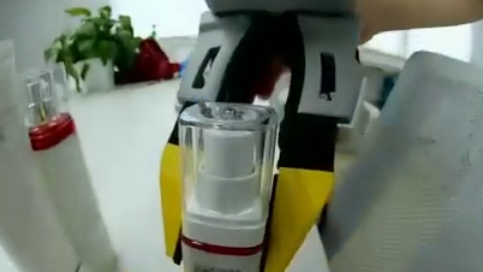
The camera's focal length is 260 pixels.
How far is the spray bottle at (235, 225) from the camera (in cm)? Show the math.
True size: about 2.7 cm
Edges: (182, 225), (266, 225)
Size in pixels = 266 - 182 = 84 px
Depth = focal length * true size / size in pixels = 260 * 2.7 / 84 = 8.4 cm
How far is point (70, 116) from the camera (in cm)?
15.2
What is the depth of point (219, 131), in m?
0.070
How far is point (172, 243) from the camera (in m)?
0.101
